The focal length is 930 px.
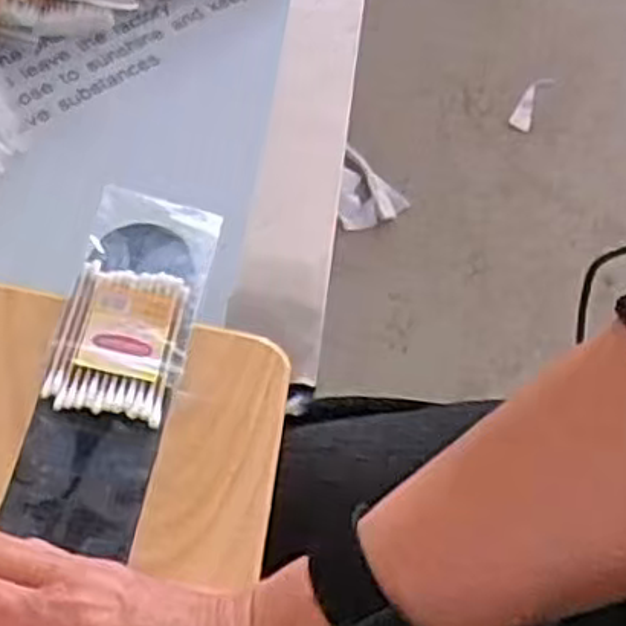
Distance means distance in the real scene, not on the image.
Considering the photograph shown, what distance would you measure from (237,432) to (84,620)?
132 mm

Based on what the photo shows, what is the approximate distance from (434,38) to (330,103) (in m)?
0.709

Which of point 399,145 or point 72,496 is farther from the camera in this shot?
point 399,145

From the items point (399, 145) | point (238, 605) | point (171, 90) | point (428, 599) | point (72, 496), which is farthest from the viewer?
point (399, 145)

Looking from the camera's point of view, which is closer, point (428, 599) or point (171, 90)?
point (428, 599)

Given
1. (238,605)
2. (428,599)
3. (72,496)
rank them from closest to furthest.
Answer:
1. (428,599)
2. (238,605)
3. (72,496)

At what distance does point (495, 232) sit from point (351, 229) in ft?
0.554

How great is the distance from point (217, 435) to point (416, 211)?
28.84 inches

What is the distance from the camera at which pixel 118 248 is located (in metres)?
0.476

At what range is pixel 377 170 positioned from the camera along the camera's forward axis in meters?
1.152

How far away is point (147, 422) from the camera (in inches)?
17.30

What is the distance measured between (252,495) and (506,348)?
2.307ft

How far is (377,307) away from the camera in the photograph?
108.8 cm

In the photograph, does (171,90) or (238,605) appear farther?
(171,90)

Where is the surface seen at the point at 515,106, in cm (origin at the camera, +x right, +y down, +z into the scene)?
(25.9, -26.9, 123.4)

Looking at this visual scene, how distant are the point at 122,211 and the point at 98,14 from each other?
7.21 inches

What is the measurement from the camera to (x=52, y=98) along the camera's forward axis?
584mm

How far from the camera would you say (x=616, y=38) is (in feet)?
4.271

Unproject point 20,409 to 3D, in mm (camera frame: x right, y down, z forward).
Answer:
(-135, 45, 432)

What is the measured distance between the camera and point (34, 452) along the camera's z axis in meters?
0.427

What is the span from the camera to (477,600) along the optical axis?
0.335 metres

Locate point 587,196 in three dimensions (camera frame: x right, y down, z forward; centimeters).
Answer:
(33.0, -14.9, 120.6)

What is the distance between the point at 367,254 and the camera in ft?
3.637
